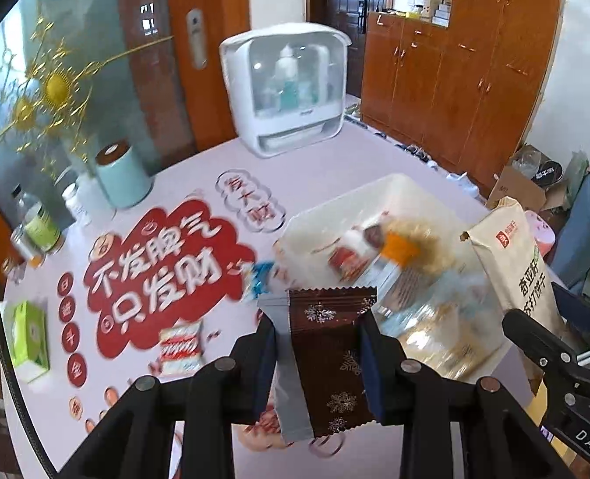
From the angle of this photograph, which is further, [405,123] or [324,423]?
[405,123]

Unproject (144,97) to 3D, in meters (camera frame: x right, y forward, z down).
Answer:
(-0.373, 0.518, -0.347)

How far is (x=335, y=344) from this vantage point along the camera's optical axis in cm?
10.5

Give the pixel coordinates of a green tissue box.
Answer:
(28, 340)

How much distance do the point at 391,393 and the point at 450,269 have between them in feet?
1.051

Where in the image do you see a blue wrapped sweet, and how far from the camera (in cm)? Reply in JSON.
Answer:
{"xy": [258, 279], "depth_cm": 37.6}

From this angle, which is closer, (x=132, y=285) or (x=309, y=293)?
(x=309, y=293)

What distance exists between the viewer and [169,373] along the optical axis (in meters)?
0.304

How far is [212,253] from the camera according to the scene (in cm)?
44.6

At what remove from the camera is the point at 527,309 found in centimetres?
11.1

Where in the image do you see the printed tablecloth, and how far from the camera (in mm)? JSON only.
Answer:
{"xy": [162, 274], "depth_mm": 420}

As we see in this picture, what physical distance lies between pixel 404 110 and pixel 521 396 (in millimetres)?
2077

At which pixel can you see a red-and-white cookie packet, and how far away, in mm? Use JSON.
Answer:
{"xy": [181, 346], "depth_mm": 324}

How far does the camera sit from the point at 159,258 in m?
0.443

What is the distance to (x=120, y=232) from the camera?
1.618 ft

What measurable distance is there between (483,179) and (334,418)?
1989 mm

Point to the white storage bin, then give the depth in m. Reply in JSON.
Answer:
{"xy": [341, 209], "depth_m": 0.407}

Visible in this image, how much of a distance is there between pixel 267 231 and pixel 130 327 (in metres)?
0.288

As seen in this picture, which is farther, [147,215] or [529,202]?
[529,202]

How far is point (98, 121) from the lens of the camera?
1.544ft

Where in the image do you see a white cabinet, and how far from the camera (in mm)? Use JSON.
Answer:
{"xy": [289, 90], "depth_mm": 542}

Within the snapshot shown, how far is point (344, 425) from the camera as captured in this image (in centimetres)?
10.8

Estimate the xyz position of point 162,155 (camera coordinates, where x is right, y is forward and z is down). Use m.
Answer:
(-0.369, 0.657, -0.232)
